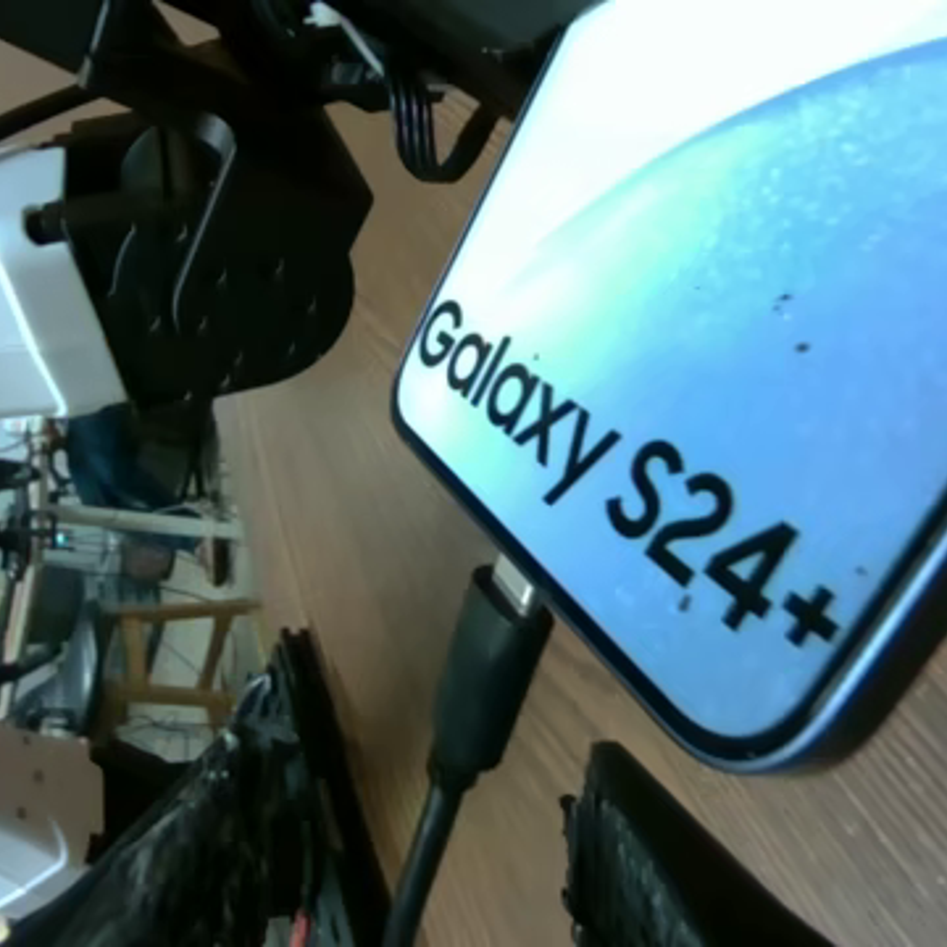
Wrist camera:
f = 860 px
If a laser dot intended for the phone fell on the black connector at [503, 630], would the dot be off to the left or right of where it should be? Format: JSON -> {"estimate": "left"}
Swiping on a touchscreen showing this image from the phone straight over to the black connector, would the swipe go right or left? Format: JSON -> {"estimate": "left"}
